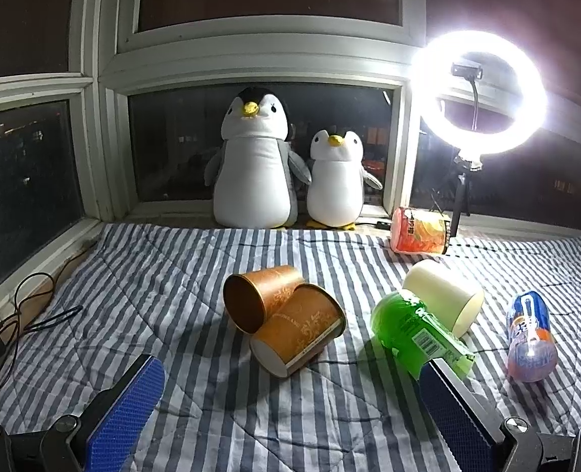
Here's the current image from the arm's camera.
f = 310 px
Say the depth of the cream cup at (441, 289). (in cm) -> ~34.6 centimeters
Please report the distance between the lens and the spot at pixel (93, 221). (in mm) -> ~677 millimeters
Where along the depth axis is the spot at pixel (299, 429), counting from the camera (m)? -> ~0.241 meters
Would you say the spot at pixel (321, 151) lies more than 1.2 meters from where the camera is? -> No
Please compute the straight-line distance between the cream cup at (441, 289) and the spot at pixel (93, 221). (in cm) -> ~77.1 centimeters
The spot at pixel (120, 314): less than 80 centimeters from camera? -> Yes
